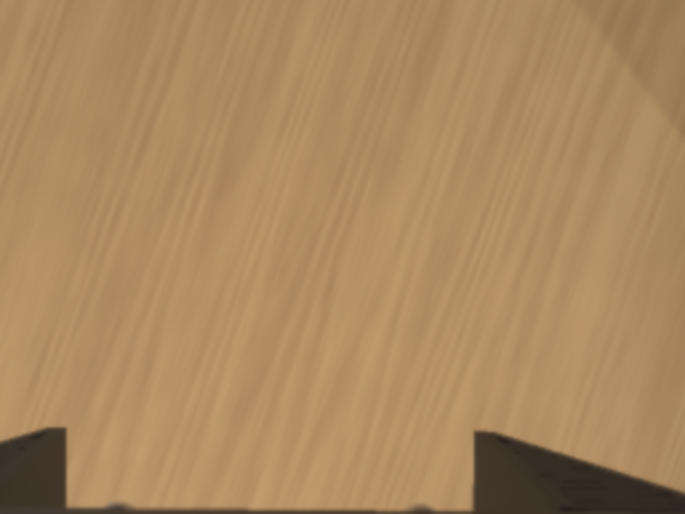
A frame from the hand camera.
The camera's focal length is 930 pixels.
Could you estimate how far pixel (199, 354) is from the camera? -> 35.6cm.
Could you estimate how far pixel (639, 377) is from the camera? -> 37.7cm.
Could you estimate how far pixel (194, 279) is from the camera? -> 35.3cm.
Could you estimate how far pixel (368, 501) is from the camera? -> 36.9cm.
